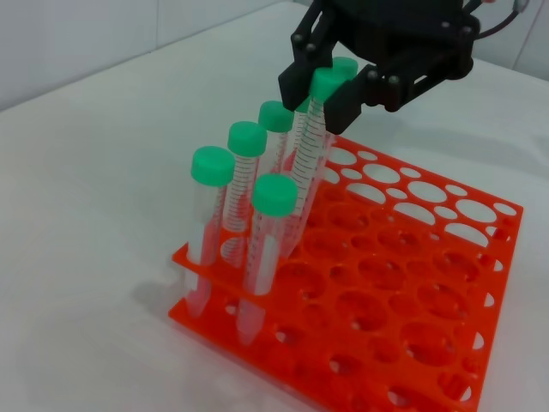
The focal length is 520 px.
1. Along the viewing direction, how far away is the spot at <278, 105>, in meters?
0.314 meters
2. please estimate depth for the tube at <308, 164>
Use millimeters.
296 millimeters
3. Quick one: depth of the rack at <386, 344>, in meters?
0.258 meters
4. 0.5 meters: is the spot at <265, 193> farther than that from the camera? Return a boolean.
false
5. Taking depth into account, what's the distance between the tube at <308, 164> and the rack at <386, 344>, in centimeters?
10.6 centimeters
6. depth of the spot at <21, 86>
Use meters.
0.479 meters
